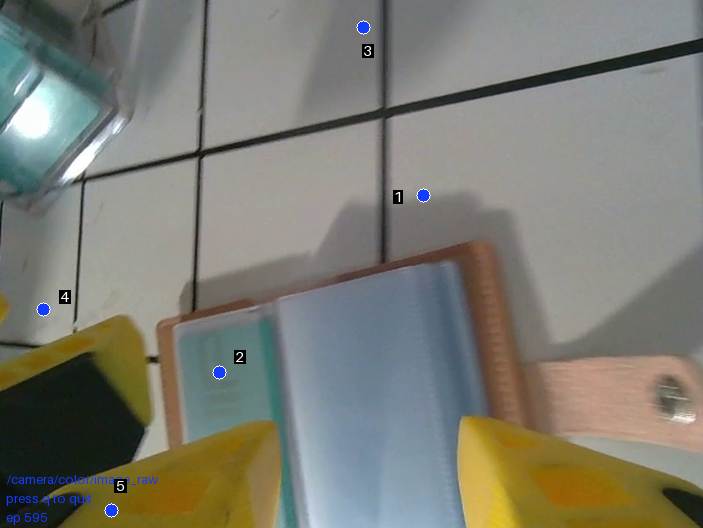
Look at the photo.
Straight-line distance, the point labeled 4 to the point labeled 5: 28 cm.
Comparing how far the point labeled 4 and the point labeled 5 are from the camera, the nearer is the point labeled 5.
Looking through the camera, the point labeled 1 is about 17 cm away.
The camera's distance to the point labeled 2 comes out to 20 cm.
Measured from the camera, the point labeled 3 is 19 cm away.
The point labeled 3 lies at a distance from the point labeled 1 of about 7 cm.
